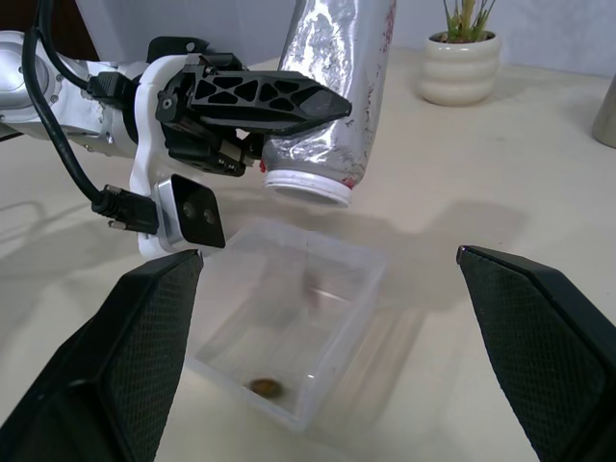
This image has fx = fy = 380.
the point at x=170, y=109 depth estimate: 0.187 m.
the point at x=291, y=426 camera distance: 0.205 m.
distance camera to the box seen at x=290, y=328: 0.261 m.
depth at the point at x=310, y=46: 0.183 m.
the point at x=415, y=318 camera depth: 0.258 m.
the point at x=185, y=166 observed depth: 0.222 m.
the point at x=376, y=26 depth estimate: 0.183 m.
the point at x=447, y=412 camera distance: 0.204 m.
